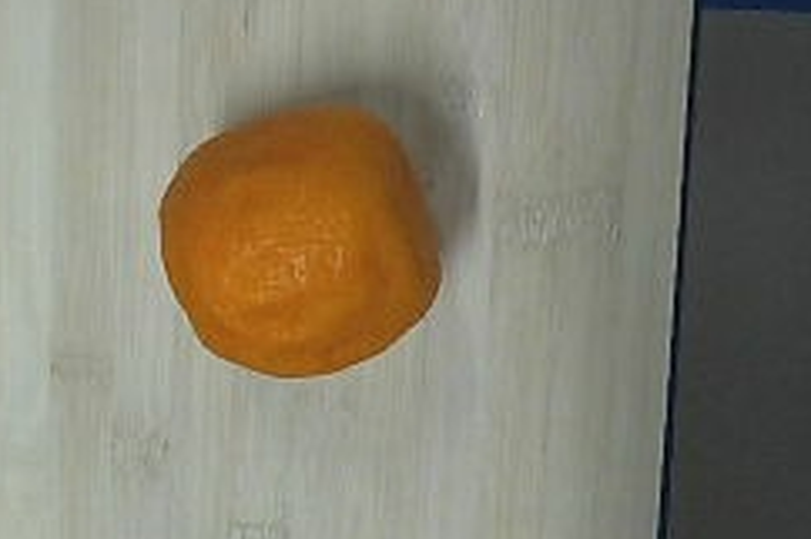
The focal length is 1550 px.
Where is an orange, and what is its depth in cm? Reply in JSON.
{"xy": [303, 239], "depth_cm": 40.3}
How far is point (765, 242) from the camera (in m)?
0.476
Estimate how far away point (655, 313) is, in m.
0.474
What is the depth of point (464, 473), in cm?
48.4
